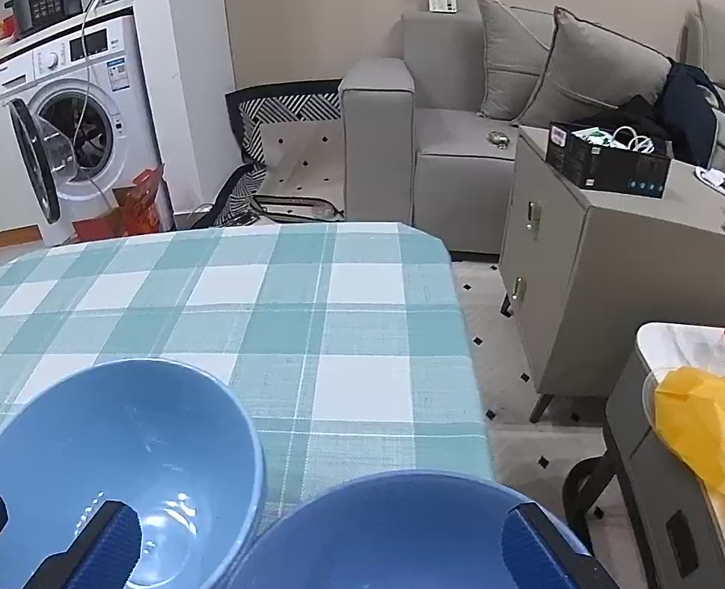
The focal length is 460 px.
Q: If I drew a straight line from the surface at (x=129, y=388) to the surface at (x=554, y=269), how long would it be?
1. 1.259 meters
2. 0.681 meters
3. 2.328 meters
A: 2. 0.681 meters
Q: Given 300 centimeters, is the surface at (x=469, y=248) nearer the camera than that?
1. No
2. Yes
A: 2. Yes
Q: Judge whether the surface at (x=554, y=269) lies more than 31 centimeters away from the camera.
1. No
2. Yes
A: 2. Yes
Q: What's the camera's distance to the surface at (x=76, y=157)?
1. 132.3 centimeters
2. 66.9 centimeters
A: 1. 132.3 centimeters
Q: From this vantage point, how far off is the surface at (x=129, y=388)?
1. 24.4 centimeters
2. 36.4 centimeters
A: 1. 24.4 centimeters
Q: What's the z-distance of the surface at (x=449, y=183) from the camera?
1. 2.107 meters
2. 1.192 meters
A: 2. 1.192 meters
